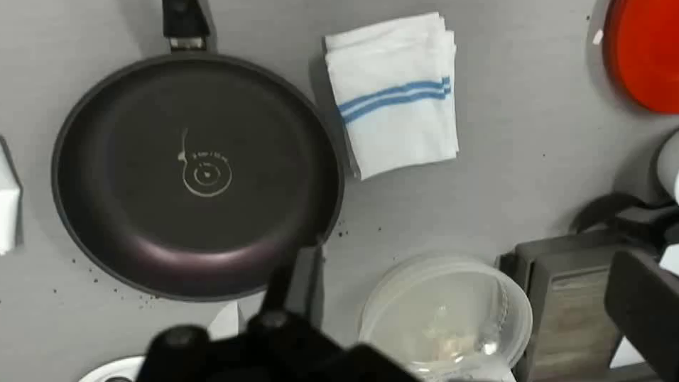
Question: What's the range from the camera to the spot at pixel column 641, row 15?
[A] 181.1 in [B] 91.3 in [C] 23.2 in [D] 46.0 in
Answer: [C] 23.2 in

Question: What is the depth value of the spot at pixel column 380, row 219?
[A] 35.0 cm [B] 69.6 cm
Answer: [B] 69.6 cm

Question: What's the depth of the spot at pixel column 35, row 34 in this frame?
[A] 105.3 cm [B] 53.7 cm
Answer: [B] 53.7 cm

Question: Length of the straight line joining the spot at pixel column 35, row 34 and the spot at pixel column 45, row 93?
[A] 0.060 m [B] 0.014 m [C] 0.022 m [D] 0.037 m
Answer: [A] 0.060 m

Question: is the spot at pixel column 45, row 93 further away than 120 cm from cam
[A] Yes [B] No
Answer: [B] No

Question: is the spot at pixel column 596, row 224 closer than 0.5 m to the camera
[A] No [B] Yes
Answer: [A] No

